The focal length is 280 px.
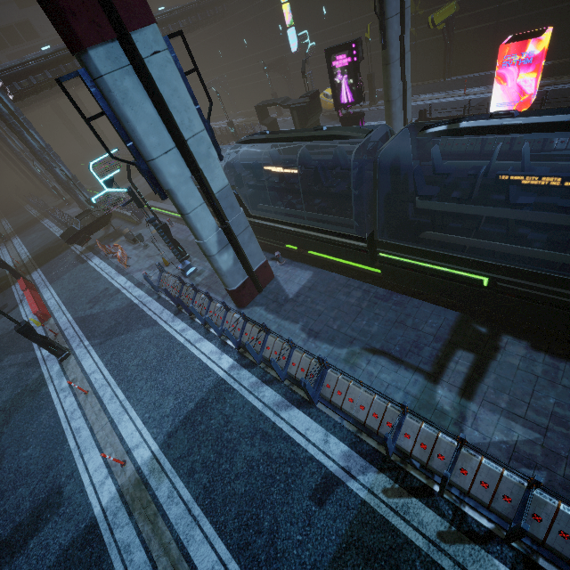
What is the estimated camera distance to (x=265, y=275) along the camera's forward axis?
12594 millimetres

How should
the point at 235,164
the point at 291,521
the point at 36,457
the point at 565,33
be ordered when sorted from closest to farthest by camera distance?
1. the point at 291,521
2. the point at 36,457
3. the point at 235,164
4. the point at 565,33

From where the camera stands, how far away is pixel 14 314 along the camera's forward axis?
62.0 feet

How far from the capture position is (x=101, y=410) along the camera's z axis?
1087 centimetres

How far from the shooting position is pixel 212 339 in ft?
38.3

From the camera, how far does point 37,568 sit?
7.71 meters

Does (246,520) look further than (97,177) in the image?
No

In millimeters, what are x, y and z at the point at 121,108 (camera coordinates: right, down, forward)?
(-4126, -4463, 7195)

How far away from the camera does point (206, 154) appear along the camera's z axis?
9078 millimetres

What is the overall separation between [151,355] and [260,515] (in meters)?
7.67

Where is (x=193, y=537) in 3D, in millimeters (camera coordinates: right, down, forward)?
(-2276, 6295, 7105)

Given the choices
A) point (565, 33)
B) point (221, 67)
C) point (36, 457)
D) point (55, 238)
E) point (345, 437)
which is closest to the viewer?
point (345, 437)

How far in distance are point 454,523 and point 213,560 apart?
215 inches

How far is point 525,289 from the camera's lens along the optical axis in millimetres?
7352

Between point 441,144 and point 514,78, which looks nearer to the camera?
point 441,144

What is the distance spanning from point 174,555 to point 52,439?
7.04 meters

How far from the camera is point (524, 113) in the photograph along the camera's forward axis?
6.13 meters

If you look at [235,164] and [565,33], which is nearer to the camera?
[235,164]

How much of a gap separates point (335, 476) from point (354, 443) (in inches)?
35.6

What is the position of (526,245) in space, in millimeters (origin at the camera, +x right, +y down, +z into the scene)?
(7073, -1159, 8336)

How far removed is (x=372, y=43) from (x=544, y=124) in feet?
94.6

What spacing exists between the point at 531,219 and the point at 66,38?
36.4 feet

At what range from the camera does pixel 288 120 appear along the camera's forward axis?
31453 mm
